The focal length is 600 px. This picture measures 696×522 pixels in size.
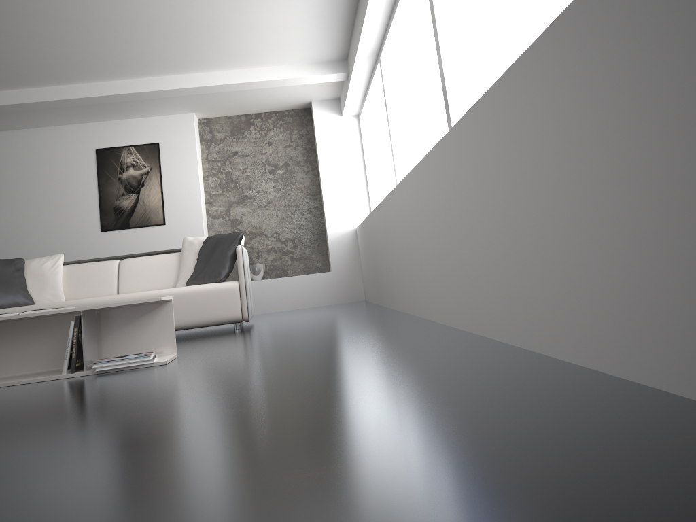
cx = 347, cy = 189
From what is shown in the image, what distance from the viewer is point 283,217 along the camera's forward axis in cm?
747

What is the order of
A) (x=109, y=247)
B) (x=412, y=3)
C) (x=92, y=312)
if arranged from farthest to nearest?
1. (x=109, y=247)
2. (x=412, y=3)
3. (x=92, y=312)

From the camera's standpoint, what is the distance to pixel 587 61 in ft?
4.45

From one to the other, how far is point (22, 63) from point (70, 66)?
1.27 ft

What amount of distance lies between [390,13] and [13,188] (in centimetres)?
506

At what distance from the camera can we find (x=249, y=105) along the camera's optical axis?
7.28m

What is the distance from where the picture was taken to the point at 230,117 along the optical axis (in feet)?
25.0

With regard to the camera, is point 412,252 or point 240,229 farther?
point 240,229

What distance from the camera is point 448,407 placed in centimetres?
129

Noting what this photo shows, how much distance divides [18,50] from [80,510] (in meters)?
5.00

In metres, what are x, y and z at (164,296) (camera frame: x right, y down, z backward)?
(-1.42, 0.83, -4.62)

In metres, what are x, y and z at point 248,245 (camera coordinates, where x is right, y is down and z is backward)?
(-1.23, 0.69, -7.39)

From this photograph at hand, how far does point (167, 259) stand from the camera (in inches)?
208

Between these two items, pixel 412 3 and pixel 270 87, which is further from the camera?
pixel 270 87

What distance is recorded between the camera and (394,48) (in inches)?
205

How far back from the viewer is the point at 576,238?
4.94 feet

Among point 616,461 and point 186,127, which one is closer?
point 616,461

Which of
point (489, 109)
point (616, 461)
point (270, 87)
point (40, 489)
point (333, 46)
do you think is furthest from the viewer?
point (270, 87)

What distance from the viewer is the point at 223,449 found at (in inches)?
46.1

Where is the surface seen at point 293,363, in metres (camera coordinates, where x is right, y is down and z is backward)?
(-0.21, 0.67, -2.29)

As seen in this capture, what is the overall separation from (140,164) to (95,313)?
14.4 feet

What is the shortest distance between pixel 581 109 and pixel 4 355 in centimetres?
296

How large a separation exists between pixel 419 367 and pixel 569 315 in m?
0.50
